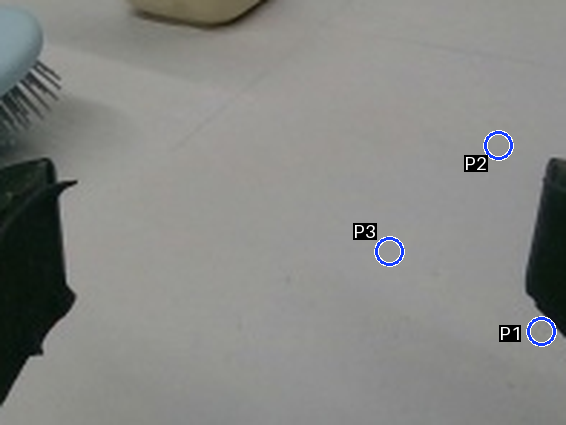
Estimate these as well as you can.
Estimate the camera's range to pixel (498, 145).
24.7 centimetres

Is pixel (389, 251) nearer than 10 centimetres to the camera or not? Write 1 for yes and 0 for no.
0

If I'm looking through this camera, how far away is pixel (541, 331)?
17.9 centimetres

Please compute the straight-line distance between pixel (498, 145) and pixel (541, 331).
9.1 centimetres

